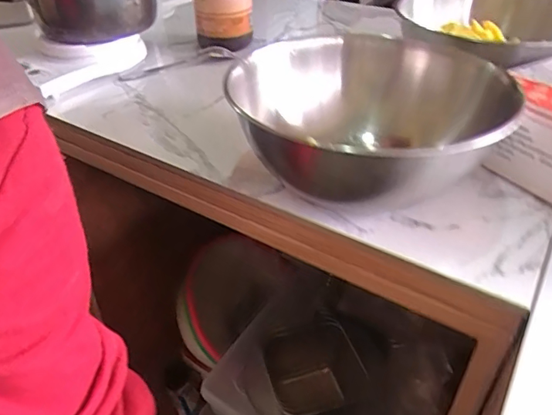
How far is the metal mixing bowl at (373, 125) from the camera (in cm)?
39.2
